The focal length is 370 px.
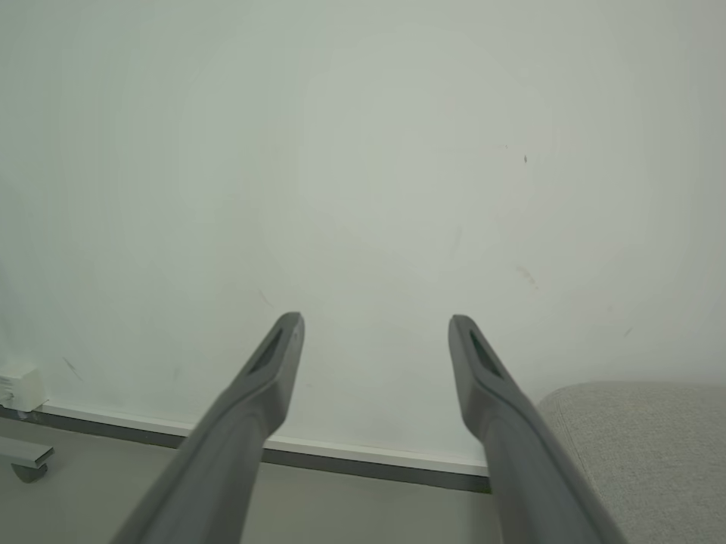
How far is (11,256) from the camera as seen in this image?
751 mm

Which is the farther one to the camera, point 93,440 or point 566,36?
point 93,440

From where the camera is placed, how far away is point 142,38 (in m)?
0.575

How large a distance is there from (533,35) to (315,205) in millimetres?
367

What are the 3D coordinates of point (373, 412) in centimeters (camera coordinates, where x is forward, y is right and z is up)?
(67.2, 1.7, -26.6)

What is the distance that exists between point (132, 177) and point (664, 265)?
842mm

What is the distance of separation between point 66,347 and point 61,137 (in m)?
0.430

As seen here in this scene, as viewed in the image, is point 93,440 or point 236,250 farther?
point 93,440

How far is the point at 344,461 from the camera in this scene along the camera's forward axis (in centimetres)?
71.5

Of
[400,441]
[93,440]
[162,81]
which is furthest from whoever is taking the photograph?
[93,440]

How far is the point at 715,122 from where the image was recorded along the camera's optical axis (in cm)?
43.9

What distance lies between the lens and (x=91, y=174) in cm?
65.8

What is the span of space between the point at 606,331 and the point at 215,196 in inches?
25.79

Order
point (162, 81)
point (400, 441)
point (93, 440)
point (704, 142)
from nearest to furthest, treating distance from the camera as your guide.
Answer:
1. point (704, 142)
2. point (162, 81)
3. point (400, 441)
4. point (93, 440)

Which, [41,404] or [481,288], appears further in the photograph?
[41,404]

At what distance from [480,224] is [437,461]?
448 millimetres

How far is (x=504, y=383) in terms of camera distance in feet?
0.257

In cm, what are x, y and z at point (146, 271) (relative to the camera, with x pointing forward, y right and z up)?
(68.8, -39.9, -0.1)

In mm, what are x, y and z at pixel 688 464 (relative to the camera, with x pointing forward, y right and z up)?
(284, 283, -166)

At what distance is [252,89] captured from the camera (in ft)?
1.839

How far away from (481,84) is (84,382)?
0.969 meters

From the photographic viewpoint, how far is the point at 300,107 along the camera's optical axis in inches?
21.74

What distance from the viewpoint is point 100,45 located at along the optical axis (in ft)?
1.944
